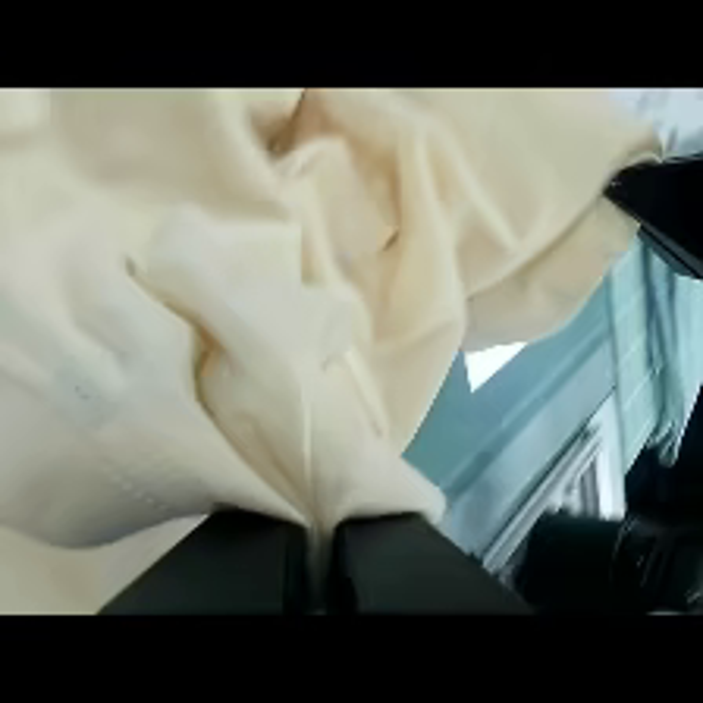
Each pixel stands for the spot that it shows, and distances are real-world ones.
spatial distance pixel (685, 305) to pixel (698, 356): 102 mm
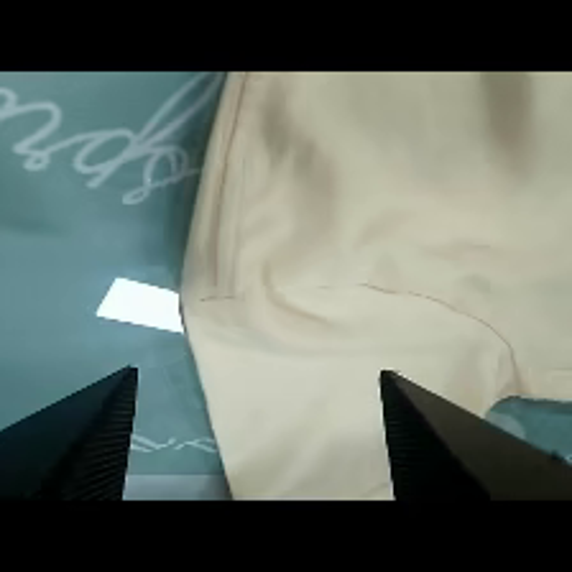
spatial distance pixel (550, 225) to pixel (39, 371): 226 mm
